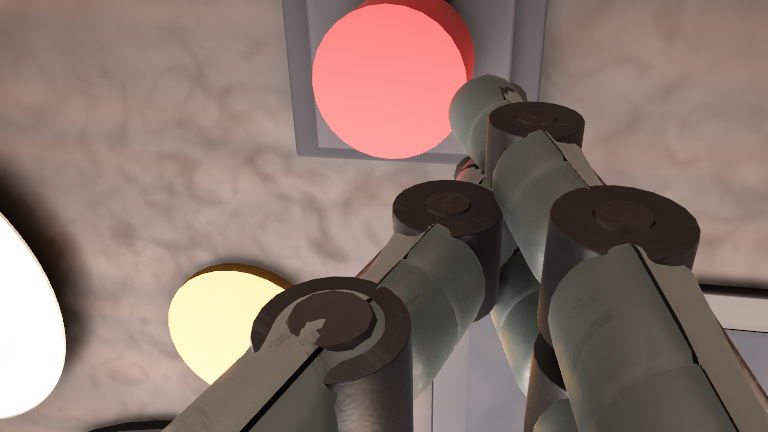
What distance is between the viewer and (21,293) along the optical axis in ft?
1.227

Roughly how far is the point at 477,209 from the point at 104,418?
422 millimetres

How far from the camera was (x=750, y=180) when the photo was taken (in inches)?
10.79

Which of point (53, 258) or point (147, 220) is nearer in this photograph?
point (147, 220)

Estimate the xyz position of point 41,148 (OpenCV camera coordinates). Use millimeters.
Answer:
(-187, -37, 341)

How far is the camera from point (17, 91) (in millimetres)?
327

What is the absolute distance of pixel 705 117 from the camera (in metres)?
0.266

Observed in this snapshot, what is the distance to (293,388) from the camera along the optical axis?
68mm

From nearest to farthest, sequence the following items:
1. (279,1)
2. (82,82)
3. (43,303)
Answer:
(279,1) → (82,82) → (43,303)

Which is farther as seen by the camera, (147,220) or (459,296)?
(147,220)

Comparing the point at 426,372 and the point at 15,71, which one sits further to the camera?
the point at 15,71

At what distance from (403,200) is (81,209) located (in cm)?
30.6

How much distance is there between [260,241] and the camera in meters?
0.341

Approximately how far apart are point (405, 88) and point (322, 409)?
0.168m

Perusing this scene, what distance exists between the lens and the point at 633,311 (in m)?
0.062

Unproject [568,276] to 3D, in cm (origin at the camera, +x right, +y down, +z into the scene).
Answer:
(2.1, 0.7, 7.3)

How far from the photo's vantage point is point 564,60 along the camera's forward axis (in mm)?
266

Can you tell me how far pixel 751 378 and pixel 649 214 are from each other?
0.021 meters

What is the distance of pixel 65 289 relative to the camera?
0.387 metres

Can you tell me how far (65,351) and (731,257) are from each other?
0.377m

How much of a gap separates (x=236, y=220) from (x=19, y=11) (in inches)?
5.73

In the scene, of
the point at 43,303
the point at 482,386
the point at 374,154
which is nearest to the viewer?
the point at 374,154

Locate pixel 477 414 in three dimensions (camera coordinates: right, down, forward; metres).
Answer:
(0.053, 0.113, 0.356)
